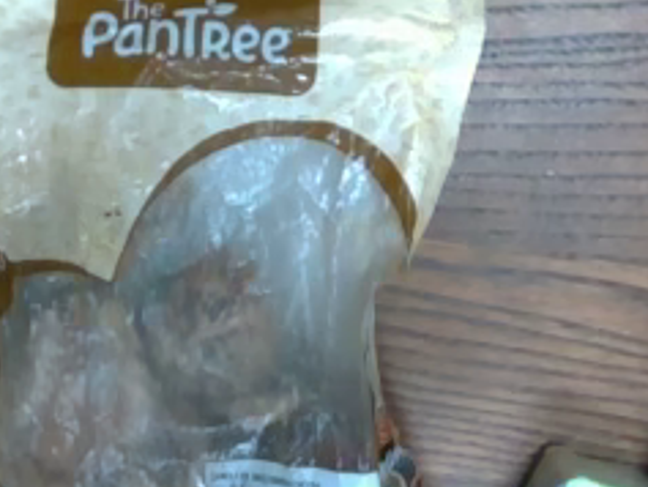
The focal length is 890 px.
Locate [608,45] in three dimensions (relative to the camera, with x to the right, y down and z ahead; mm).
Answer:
(84, -58, 257)

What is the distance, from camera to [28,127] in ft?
0.738

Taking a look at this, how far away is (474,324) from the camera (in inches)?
10.68

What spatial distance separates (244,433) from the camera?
24.2 cm

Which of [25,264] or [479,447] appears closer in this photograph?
[25,264]

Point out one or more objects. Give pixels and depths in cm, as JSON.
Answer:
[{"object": "Pantree snack bag", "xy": [200, 236], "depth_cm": 23.3}]

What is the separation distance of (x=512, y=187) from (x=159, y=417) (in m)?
0.121

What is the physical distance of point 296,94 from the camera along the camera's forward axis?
0.752 feet

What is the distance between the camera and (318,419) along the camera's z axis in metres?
0.242

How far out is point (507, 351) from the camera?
27.3 centimetres

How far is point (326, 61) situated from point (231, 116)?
2.9 centimetres

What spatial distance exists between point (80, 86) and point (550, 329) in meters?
0.154

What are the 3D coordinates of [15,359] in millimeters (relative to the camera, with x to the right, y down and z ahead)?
(-81, 30, 236)

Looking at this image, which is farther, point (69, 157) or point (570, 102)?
point (570, 102)

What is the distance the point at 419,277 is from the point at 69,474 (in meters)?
0.113

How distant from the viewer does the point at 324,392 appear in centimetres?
24.2

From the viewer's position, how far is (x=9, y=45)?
0.740ft

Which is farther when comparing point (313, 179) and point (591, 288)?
point (591, 288)
